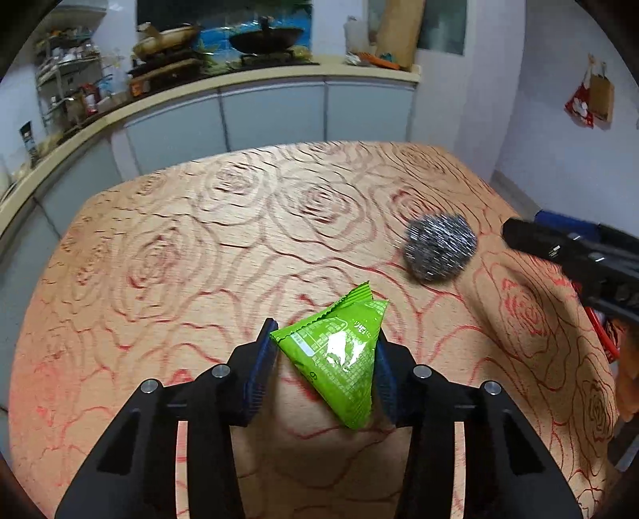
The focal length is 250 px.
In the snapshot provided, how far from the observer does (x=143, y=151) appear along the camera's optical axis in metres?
0.64

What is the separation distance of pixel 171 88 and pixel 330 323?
89.8 cm

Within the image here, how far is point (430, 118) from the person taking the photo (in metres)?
0.75

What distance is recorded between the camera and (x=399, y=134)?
904 millimetres

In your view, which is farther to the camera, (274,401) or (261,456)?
(274,401)

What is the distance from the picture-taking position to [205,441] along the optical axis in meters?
0.05

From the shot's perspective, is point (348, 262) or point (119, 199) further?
point (119, 199)

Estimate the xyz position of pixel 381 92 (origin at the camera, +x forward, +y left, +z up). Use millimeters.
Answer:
(745, -237, 655)

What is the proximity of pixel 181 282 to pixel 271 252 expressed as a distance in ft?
0.25

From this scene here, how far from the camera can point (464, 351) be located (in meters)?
0.13

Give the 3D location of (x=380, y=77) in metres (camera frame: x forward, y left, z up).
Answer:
(0.698, -0.227, 0.698)

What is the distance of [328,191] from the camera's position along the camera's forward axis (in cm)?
24.9

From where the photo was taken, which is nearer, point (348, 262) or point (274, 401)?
point (274, 401)

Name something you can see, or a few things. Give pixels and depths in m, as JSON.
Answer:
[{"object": "crinkled green plastic snack wrapper", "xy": [340, 355], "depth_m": 0.096}, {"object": "rose-patterned desk", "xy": [199, 260], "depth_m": 0.186}]

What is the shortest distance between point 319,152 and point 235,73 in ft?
1.97

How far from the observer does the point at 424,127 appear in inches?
31.81

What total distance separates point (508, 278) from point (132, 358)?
309 millimetres

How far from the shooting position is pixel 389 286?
170mm
